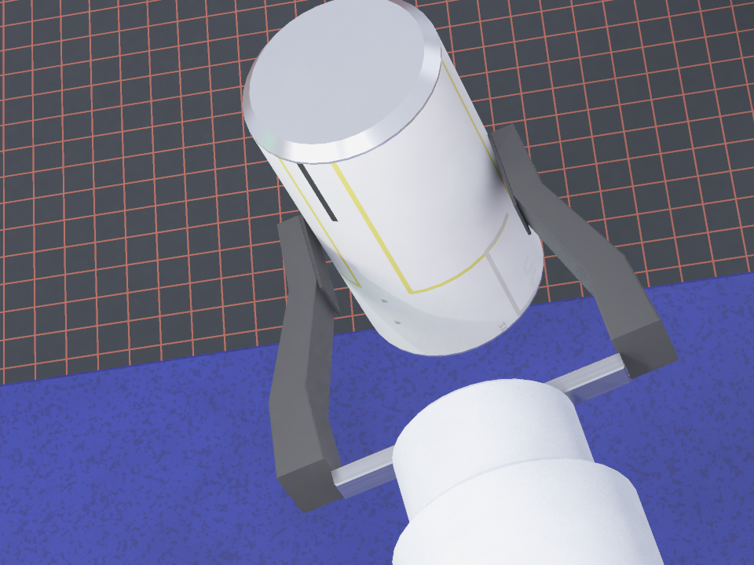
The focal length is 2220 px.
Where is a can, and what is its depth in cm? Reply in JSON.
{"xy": [394, 173], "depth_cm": 68.1}
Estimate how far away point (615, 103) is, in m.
1.95
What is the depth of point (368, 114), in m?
0.67
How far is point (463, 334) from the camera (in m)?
0.75
